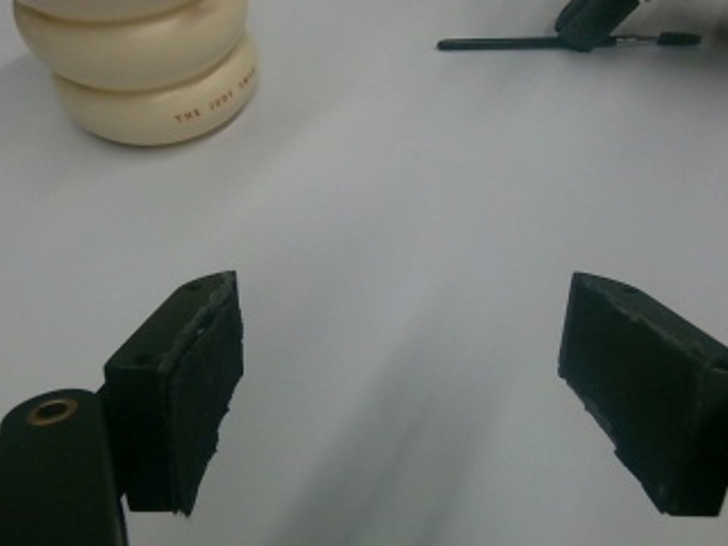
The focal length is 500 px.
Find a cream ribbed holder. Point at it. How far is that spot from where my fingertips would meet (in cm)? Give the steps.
Where the fingertips would meet: pixel (401, 306), depth ≈ 11.4 cm
Cream ribbed holder: pixel (149, 60), depth ≈ 20.9 cm
Ahead = object depth - fingertip depth = 20.9 - 11.4 = 9.5 cm
Right of the fingertips ≈ -9.9 cm
Down from the fingertips ≈ -9.8 cm
Total distance = √(ahead² + right² + down²) = √(9.5² + (-9.9)² + (-9.8)²) = 16.9 cm
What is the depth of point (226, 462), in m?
0.17
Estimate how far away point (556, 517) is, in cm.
16.4
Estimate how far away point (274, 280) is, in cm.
21.1
